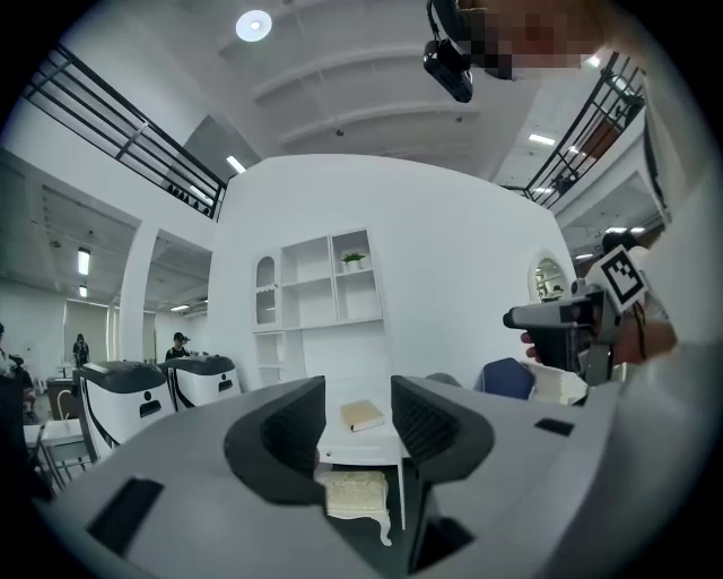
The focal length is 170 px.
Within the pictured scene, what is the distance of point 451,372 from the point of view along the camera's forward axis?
1.118m

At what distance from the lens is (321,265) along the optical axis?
1.463 meters

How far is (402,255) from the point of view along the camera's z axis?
1.343 m

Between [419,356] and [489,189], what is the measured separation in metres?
1.750

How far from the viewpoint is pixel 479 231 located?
126.2 centimetres

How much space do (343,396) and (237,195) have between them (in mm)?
2871

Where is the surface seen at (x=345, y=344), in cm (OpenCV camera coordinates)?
(-12.3, 41.0, 130.9)

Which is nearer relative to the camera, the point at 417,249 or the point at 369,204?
the point at 417,249

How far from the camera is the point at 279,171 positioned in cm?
188.0

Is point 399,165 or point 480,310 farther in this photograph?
point 399,165

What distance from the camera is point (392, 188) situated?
1.486 metres

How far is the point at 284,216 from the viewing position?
1.660 metres

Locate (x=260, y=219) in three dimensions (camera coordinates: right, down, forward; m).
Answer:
(-1.167, -0.846, 1.731)

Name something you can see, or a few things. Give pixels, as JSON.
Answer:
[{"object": "stool", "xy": [356, 493]}]

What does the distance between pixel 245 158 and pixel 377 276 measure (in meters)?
4.467

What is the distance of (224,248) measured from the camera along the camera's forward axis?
5.869 ft

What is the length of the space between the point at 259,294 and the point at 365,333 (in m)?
0.895
